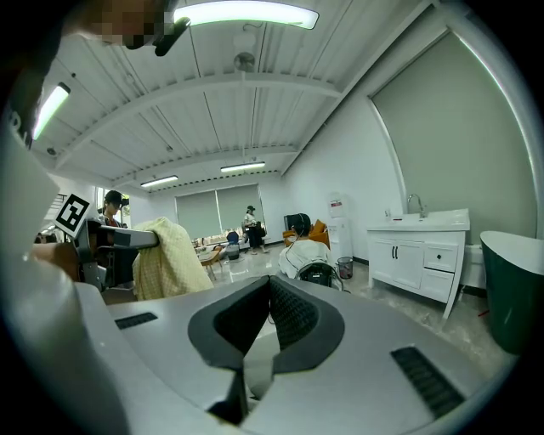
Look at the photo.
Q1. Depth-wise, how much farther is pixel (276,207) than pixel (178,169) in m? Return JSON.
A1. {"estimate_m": 1.58}

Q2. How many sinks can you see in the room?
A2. There is one sink, set on top of a cabinet on the right.

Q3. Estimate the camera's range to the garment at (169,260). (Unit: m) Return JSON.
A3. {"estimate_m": 0.17}

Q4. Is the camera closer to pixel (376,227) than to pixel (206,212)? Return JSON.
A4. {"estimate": true}

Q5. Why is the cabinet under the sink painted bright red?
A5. The cabinet under the sink isn't red; it is white.

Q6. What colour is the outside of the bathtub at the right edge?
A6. The outside of the bathtub is dark green.

